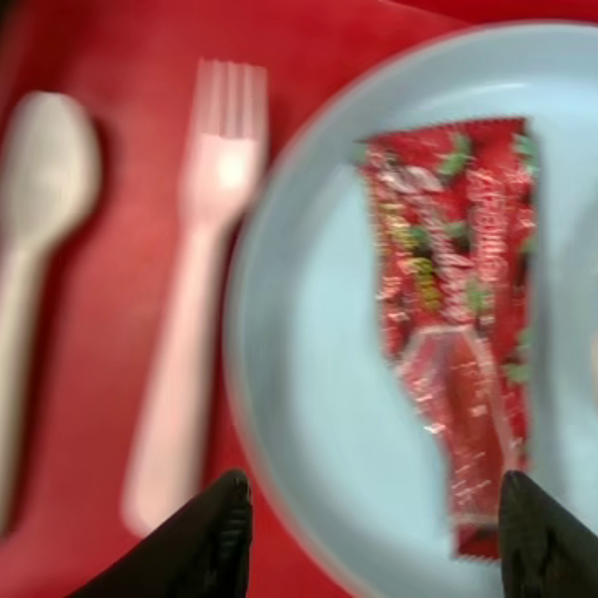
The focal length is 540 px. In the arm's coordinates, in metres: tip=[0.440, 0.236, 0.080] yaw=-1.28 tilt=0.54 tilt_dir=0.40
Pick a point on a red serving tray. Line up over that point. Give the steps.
Red serving tray: pixel (107, 50)
Going straight down, the gripper lands at: (389, 432)
Error right in the picture ≈ -0.106 m
Error up in the picture ≈ 0.137 m
Picture right, in the arm's axes = (cos(yaw), sin(yaw)) = (cos(-1.28), sin(-1.28)) = (0.287, -0.958)
Picture up, in the arm's axes = (-sin(yaw), cos(yaw)) = (0.958, 0.287)
Move = error right · picture right + error up · picture up = -0.106 · (0.287, -0.958) + 0.137 · (0.958, 0.287) = (0.101, 0.141) m
Target = tip + move = (0.440, 0.236) + (0.101, 0.141) = (0.541, 0.377) m
Distance to move = √(0.101² + 0.141²) = 0.173 m
Lined up already (within 0.02 m)? 0.173 ≥ 0.02, so no
